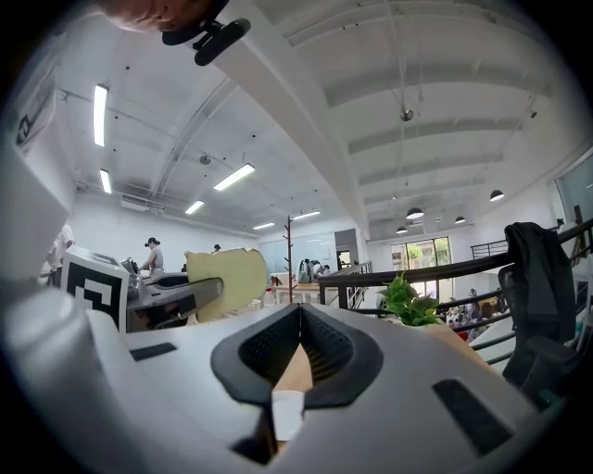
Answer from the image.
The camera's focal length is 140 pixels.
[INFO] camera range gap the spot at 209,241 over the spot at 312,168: 2.17 m.
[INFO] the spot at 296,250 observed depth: 6.70 m.
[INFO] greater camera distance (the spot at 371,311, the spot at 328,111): The spot at 328,111.
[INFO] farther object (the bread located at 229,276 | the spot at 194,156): The spot at 194,156.
